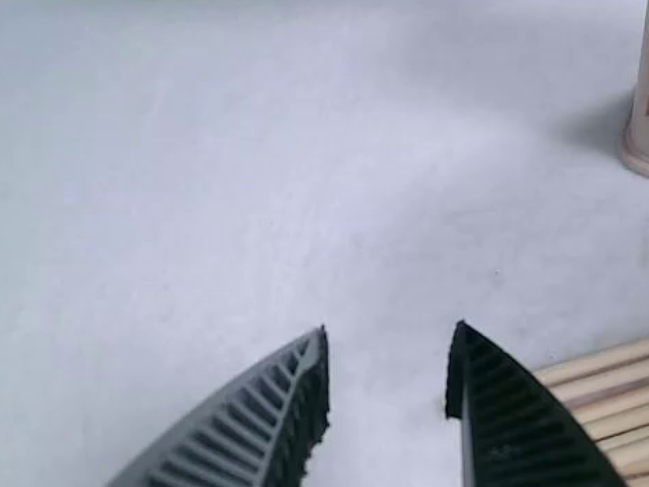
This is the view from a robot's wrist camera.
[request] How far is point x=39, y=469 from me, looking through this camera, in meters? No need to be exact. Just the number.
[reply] 0.24
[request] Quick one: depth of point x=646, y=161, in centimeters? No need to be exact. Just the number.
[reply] 24
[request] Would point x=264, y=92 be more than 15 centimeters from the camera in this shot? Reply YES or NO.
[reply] YES
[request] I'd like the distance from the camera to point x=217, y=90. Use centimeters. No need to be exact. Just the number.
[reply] 36
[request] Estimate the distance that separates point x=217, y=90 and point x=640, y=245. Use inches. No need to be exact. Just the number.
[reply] 9
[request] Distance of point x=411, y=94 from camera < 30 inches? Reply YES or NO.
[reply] YES
